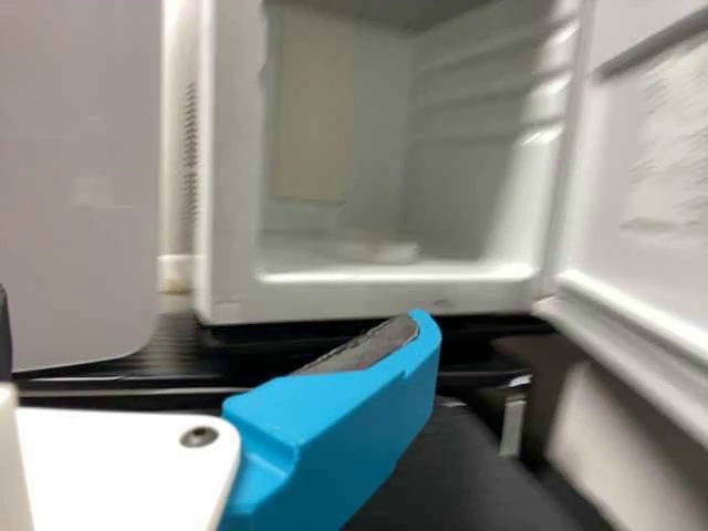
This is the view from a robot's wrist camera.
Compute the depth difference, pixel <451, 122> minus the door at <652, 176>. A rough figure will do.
about 27 cm

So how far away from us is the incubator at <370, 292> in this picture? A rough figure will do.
about 39 cm

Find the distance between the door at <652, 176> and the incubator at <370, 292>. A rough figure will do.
about 20 cm

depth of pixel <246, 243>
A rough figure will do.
about 34 cm

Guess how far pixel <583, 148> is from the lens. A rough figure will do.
about 39 cm

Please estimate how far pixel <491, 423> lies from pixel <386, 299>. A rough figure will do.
about 14 cm

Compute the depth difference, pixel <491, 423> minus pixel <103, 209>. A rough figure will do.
about 8 cm

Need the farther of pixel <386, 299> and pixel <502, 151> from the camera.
pixel <502, 151>

